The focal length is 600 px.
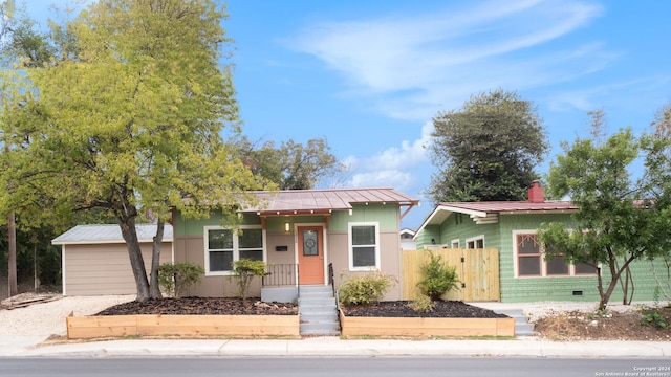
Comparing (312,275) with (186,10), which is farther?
(186,10)

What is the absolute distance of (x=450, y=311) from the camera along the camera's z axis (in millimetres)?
15562

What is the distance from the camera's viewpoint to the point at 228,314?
15047mm

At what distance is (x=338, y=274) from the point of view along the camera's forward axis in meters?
19.1

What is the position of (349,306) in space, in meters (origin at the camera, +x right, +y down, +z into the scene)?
(0.39, 3.29, 16.78)

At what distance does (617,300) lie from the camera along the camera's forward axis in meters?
19.0

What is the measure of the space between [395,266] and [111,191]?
346 inches

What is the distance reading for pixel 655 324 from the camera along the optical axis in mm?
14719

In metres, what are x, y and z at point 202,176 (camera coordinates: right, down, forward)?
(-3.61, -0.33, 16.36)

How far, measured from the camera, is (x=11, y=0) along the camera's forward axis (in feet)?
95.3

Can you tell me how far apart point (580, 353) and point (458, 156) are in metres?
25.5

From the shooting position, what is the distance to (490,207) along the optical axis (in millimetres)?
19375

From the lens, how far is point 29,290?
103 ft

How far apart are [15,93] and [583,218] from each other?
14.9 metres

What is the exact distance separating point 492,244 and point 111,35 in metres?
14.0

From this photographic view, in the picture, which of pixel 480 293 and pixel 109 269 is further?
pixel 109 269

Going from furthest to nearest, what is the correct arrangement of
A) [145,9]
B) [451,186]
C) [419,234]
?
1. [451,186]
2. [419,234]
3. [145,9]

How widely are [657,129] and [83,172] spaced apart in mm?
31269

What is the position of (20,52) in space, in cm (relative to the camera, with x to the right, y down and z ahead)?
(-1604, -691, 3062)

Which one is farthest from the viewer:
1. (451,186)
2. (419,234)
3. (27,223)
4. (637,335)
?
(451,186)

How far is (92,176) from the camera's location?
15.2 metres

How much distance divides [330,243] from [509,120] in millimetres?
21913
